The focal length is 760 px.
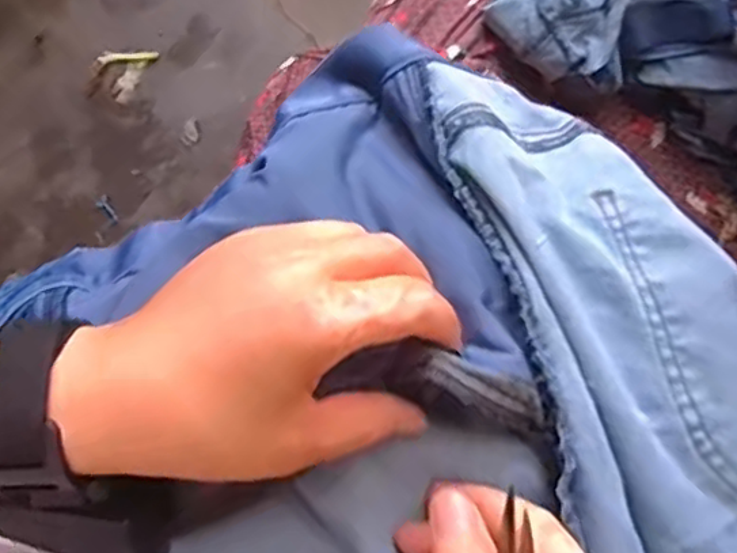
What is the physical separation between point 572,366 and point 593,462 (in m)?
0.04

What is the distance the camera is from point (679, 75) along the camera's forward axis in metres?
0.92

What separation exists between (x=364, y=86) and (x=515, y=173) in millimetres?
111

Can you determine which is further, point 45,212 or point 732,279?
point 45,212

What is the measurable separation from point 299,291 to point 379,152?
0.455 ft

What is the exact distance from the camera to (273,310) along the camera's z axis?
0.27 m

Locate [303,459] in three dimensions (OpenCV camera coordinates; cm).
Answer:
(-2.5, 6.5, 29.1)

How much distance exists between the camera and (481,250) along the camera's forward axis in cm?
34.0

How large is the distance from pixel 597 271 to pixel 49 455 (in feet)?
0.75

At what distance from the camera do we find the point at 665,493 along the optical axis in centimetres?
33.4

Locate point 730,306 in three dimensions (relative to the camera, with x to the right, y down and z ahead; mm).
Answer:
(150, 10, 345)

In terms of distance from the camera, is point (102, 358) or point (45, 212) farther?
point (45, 212)

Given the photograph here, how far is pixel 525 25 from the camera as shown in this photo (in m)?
0.91

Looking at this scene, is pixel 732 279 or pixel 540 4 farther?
pixel 540 4

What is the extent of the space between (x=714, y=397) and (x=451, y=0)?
2.436 feet

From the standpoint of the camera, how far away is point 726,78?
2.938ft

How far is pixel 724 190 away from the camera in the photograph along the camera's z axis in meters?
0.99

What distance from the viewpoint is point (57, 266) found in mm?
453

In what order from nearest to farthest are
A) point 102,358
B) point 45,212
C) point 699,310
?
point 102,358 < point 699,310 < point 45,212

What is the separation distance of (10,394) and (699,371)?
0.886 ft

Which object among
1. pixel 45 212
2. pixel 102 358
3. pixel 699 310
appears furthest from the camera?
pixel 45 212

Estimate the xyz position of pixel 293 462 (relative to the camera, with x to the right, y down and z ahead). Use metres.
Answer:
(-0.029, 0.065, 0.290)

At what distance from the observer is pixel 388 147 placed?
388 mm
